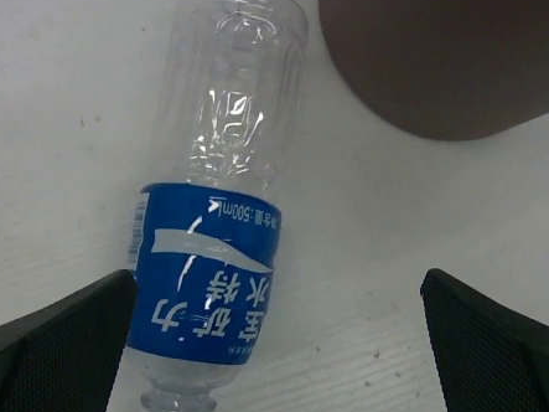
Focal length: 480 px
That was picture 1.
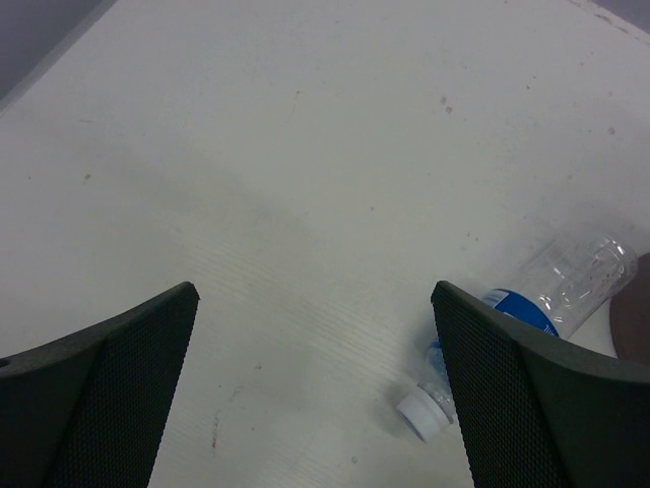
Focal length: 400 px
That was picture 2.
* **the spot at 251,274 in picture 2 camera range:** 296 millimeters
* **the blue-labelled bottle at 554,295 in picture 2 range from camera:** 332 millimeters
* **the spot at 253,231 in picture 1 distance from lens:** 197 millimeters
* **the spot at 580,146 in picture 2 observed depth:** 388 millimeters
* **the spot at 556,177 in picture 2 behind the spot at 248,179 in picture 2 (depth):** 55 millimeters
